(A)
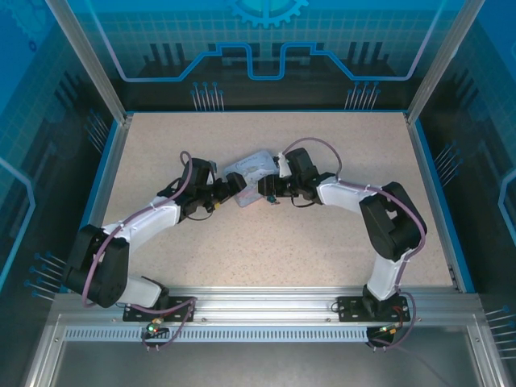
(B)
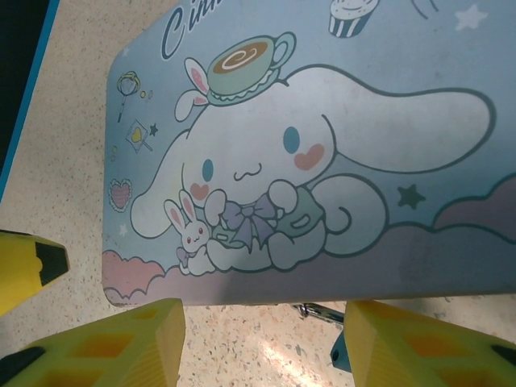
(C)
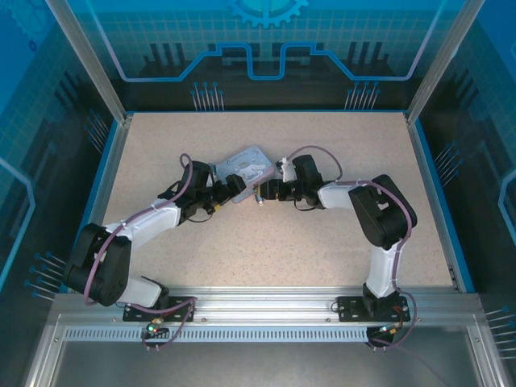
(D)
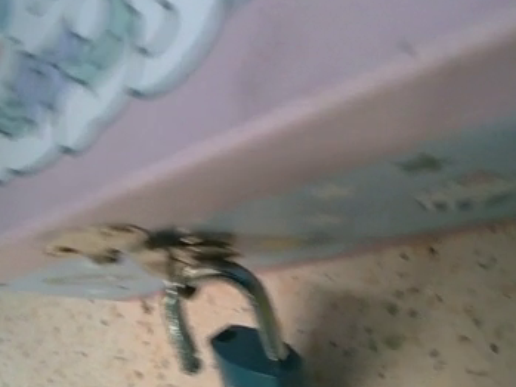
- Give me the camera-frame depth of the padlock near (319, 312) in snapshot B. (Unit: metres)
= 0.155
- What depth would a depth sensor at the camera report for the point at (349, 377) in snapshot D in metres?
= 0.128
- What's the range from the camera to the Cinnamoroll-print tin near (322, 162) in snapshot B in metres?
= 0.085
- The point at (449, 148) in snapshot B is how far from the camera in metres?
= 0.068
